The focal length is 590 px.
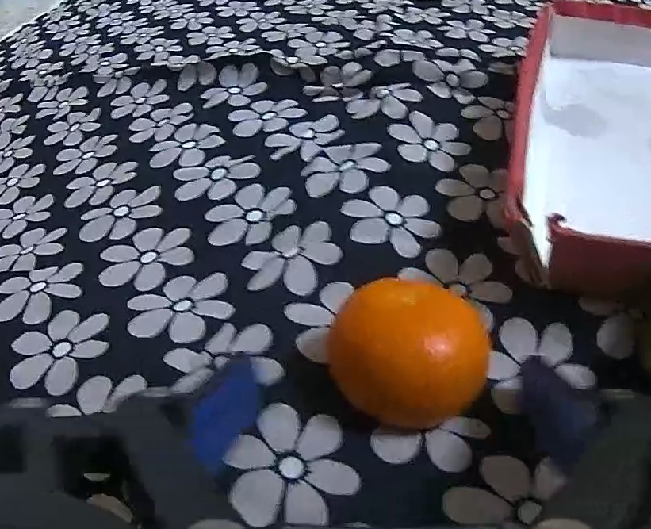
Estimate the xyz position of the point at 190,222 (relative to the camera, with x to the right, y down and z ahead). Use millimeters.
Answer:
(-56, -17, 240)

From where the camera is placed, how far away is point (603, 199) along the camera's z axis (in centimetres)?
21.9

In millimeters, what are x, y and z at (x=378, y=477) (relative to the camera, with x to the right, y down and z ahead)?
(13, 54, 143)

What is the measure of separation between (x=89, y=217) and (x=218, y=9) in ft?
0.882

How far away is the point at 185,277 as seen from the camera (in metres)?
0.216

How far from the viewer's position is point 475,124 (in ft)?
0.875

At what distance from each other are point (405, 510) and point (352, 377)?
3.7 cm

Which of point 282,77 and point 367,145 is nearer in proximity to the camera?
point 367,145

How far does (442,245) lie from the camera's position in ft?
0.701

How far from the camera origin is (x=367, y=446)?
0.494ft

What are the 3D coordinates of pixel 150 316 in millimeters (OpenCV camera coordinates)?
(-61, 18, 198)

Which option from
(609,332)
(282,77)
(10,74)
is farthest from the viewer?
(10,74)

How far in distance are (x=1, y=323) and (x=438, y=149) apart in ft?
0.642

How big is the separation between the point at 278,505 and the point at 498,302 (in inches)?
3.88

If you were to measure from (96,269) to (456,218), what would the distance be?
0.467 ft

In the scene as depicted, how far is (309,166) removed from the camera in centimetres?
25.7

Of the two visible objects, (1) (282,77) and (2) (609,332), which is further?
(1) (282,77)

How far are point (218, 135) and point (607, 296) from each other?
0.643 feet

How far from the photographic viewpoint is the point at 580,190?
0.224 metres

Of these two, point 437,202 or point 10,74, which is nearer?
point 437,202

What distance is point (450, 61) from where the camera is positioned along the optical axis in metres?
0.299

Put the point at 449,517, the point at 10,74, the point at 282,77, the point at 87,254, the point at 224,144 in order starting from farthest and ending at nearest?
1. the point at 10,74
2. the point at 282,77
3. the point at 224,144
4. the point at 87,254
5. the point at 449,517

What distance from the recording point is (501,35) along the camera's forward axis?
34.8 centimetres
